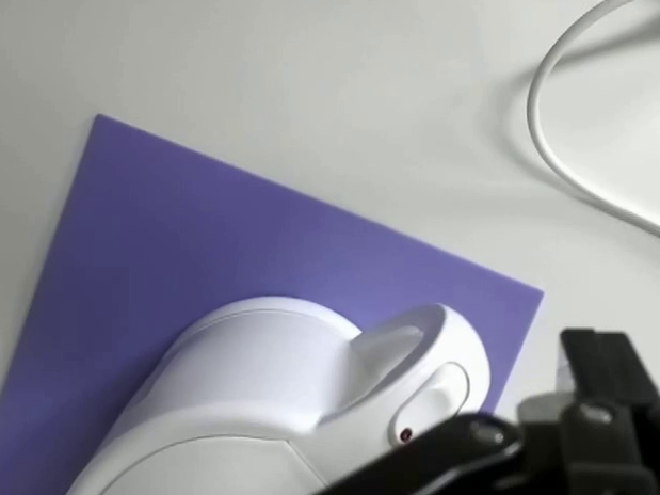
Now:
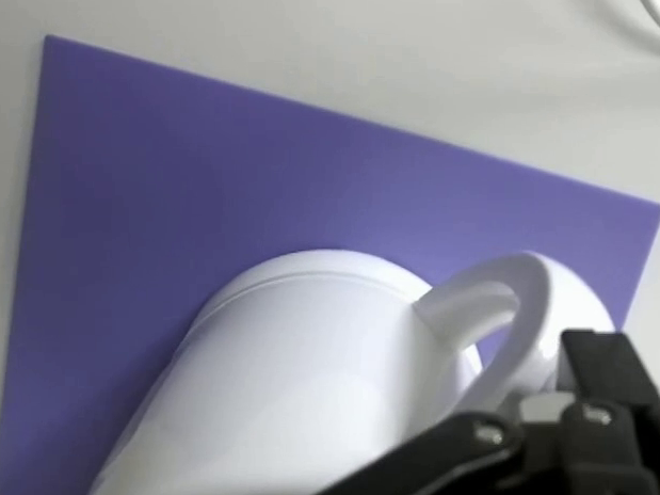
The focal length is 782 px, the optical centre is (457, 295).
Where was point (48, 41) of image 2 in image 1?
[98, 118]
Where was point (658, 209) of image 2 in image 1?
[539, 293]
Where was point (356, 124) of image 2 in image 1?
[319, 206]
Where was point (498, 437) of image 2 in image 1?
on the gripper
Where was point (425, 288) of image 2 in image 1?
[357, 332]
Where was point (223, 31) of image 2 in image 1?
[229, 128]
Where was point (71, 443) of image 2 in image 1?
[51, 435]
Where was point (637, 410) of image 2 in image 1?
on the gripper
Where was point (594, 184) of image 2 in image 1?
[492, 270]
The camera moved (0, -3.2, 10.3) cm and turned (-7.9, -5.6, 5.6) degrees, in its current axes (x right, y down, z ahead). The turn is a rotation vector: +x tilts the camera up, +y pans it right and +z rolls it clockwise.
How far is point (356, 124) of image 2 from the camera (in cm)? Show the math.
In image 1: (319, 206)
Lens distortion: small
Without the rotation = (319, 206) rotated by (7.9, 5.6, -5.6) degrees = (381, 107)
Disparity in x = 381 − 356 = 25 px
Pixels from centre = 381 − 457 = -76 px
Depth = (focal length × move right − pixels from centre × move ahead) / disparity = (782 × 0 − (-76) × 10.3) / 25 = (0 − (-782.8)) / 25 = 782.8 / 25 = 31.3 cm
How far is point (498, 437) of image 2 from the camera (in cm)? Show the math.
In image 1: it moves with the camera, so can't triangulate
Depth ≈ 12.0 cm
